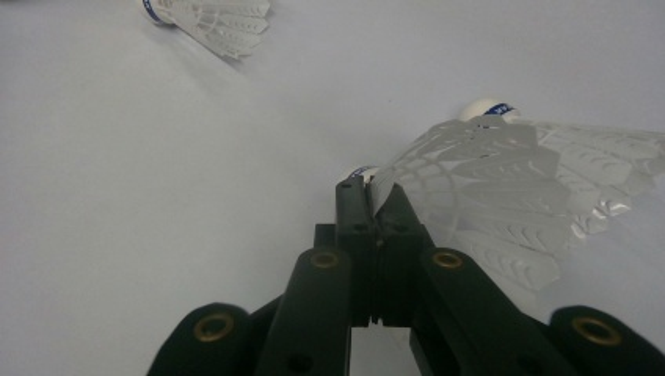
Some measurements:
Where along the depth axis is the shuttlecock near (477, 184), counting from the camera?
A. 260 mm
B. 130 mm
B

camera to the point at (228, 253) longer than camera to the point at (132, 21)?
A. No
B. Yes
A

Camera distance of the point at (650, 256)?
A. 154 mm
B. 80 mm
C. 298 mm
A

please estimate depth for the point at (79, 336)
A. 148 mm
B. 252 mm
A

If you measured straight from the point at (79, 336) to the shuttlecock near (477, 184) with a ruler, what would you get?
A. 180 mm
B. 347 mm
A

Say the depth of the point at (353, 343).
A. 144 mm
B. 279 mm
A

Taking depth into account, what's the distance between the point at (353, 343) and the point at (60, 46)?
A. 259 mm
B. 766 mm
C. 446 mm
A

